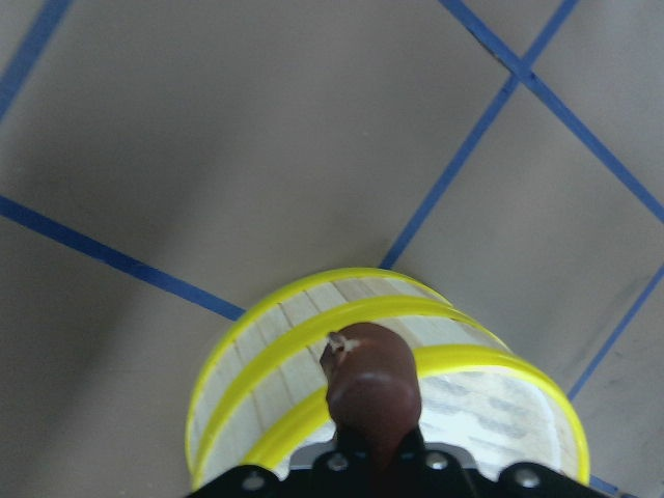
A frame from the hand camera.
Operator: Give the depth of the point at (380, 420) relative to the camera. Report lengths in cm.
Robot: 13.1 centimeters.
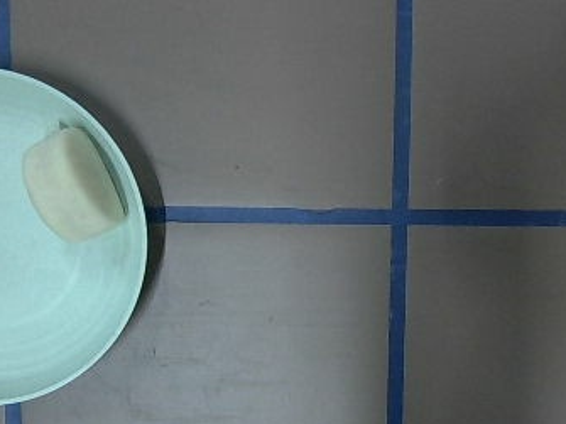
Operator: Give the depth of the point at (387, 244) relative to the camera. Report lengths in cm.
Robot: 48.2 centimeters.
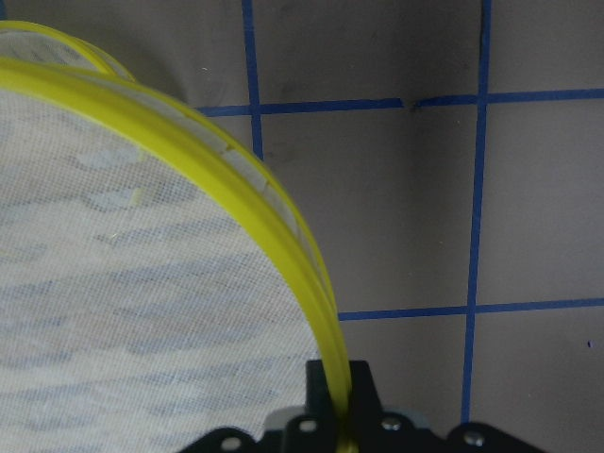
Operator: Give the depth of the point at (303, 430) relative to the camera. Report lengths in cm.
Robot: 11.0 centimeters.
